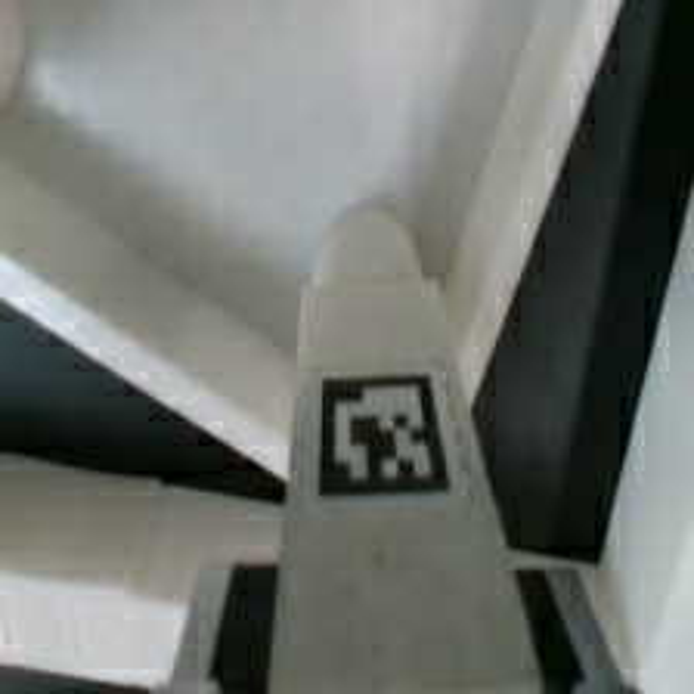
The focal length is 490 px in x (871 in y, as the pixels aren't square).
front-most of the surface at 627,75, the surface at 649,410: The surface at 627,75.
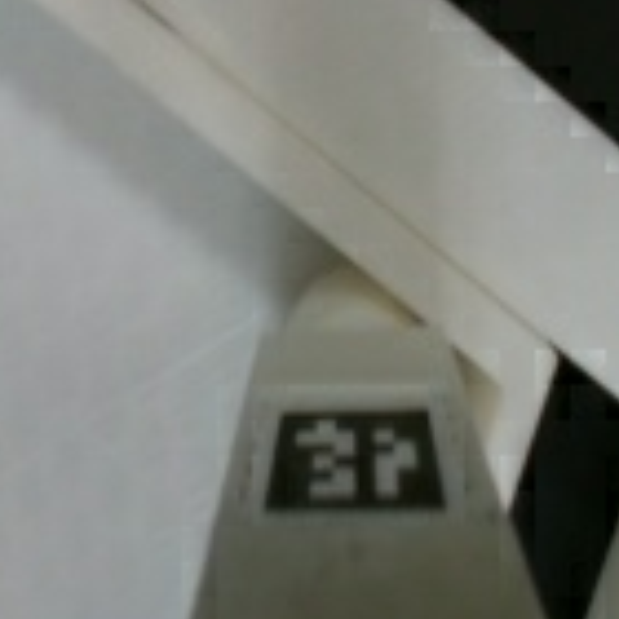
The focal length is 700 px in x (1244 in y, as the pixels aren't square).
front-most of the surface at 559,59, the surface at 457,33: The surface at 457,33.
